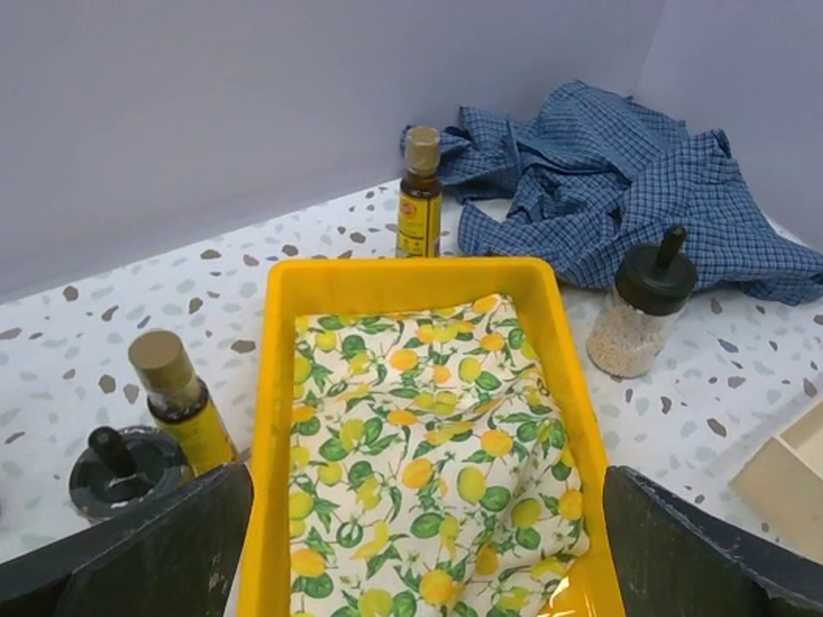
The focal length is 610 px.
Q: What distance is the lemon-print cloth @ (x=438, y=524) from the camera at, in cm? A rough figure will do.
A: about 40 centimeters
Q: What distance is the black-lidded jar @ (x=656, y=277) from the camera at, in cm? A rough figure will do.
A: about 48 centimeters
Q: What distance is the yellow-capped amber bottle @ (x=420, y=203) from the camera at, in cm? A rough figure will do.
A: about 53 centimeters
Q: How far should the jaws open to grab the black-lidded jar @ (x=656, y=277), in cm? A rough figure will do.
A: about 6 centimeters
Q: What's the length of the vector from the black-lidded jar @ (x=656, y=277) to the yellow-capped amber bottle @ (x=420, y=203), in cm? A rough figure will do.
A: about 21 centimeters
